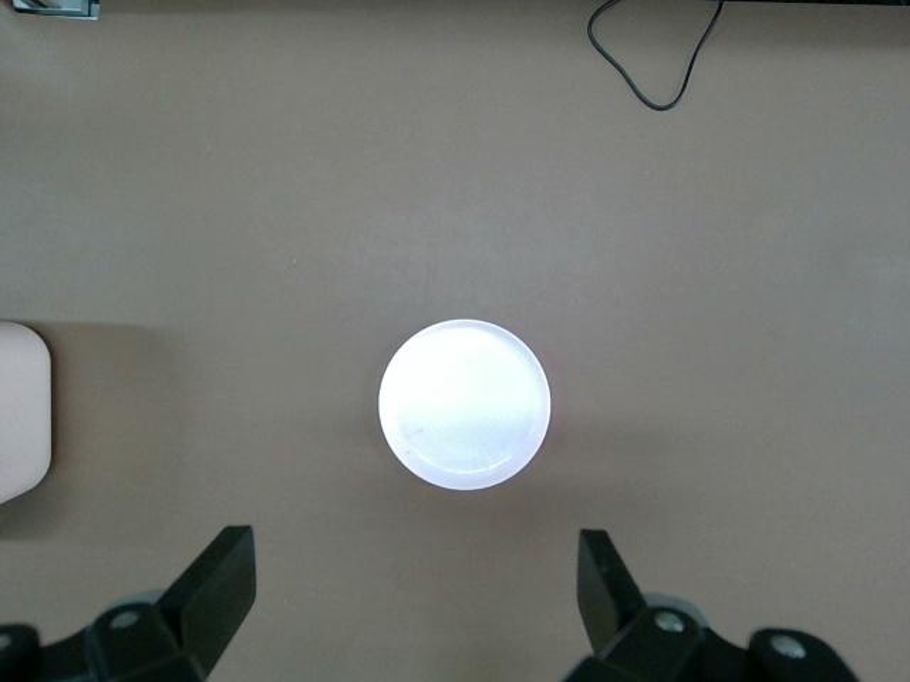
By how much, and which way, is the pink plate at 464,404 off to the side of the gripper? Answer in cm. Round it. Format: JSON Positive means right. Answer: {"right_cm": 2}
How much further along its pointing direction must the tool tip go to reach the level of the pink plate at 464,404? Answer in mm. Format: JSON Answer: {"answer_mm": 444}
